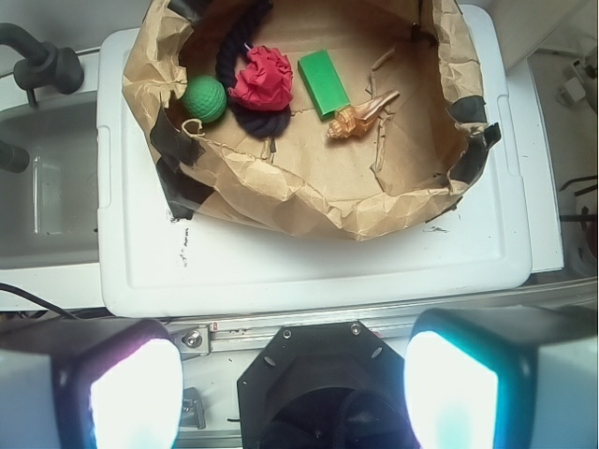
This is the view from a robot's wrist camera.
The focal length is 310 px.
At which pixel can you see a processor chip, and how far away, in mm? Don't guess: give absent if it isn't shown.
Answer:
absent
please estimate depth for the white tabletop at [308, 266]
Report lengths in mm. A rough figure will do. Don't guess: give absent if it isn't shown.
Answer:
288 mm
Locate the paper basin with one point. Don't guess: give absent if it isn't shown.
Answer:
[308, 202]
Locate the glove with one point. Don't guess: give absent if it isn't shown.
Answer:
absent
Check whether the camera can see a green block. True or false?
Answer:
true
